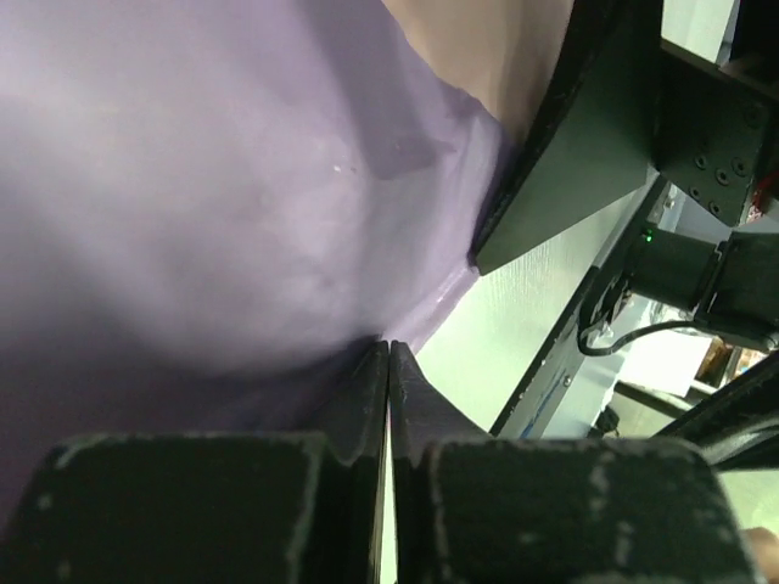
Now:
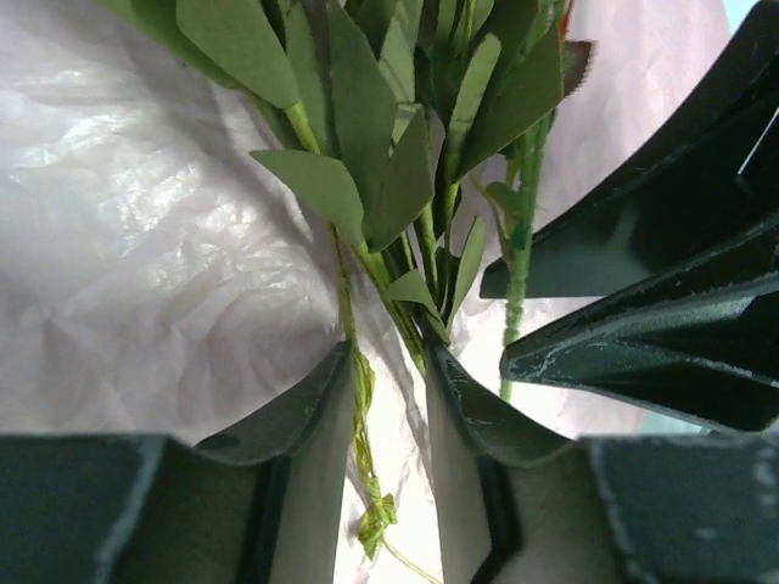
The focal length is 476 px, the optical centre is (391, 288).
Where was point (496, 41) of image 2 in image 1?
out of view
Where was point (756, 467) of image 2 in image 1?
on the gripper
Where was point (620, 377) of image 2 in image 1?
moved
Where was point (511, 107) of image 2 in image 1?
out of view
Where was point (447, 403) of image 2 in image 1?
on the gripper
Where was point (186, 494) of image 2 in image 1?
on the gripper
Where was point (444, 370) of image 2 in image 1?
on the gripper
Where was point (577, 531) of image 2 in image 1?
on the gripper
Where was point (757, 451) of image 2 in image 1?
on the gripper
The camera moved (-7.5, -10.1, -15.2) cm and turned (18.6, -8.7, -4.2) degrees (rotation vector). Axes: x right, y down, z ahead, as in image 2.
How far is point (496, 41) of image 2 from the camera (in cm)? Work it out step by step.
Same point in image 1: out of view, so can't triangulate
Estimated depth ≈ 12.6 cm
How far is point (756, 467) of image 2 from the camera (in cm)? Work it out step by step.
Same point in image 1: it moves with the camera, so can't triangulate
Estimated depth ≈ 3.2 cm
